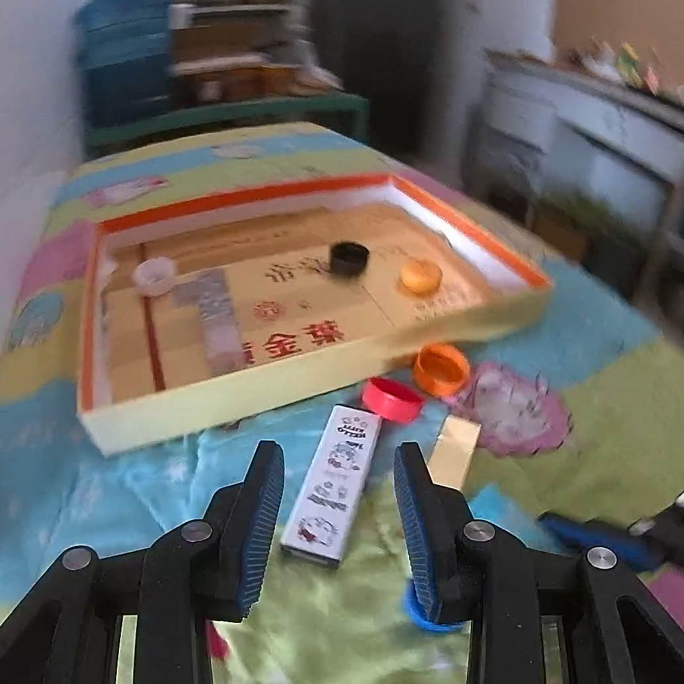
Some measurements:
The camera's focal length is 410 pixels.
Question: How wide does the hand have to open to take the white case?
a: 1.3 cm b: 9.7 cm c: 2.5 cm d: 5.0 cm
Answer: c

